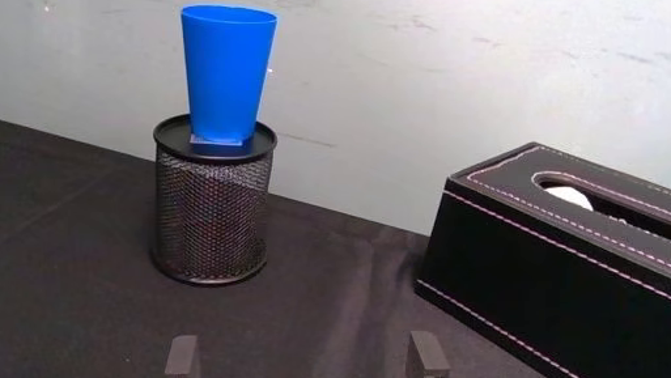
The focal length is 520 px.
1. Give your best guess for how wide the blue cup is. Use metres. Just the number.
0.050
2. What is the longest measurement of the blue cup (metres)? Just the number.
0.093
